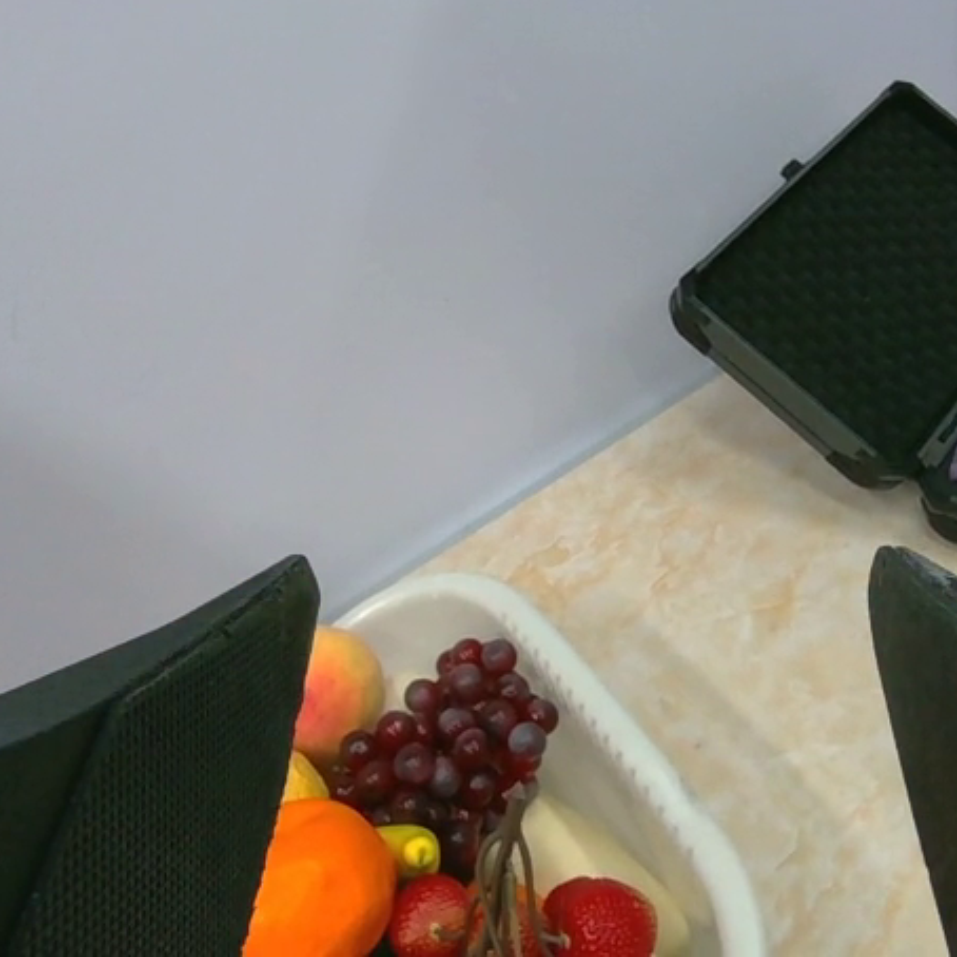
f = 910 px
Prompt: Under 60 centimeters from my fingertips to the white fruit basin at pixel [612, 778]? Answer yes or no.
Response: yes

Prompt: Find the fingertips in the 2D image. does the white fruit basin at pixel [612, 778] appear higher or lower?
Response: lower

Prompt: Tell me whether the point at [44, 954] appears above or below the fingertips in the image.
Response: below

